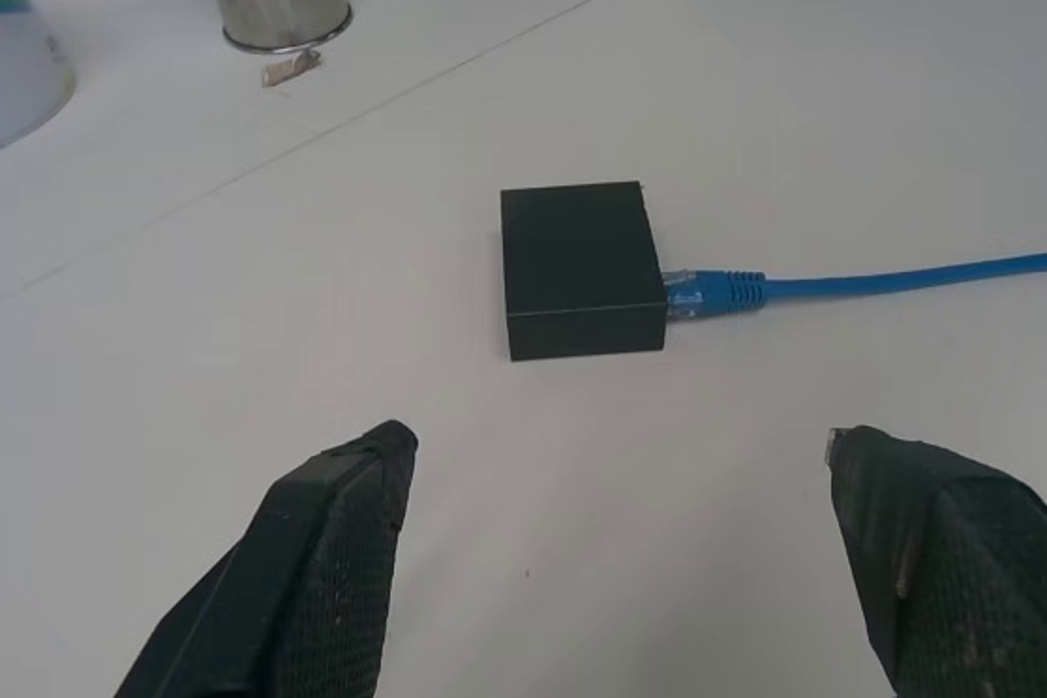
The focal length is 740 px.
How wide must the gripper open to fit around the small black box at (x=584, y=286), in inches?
It measures about 1.7 inches.
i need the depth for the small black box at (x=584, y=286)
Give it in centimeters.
Looks like 21.3 centimeters.
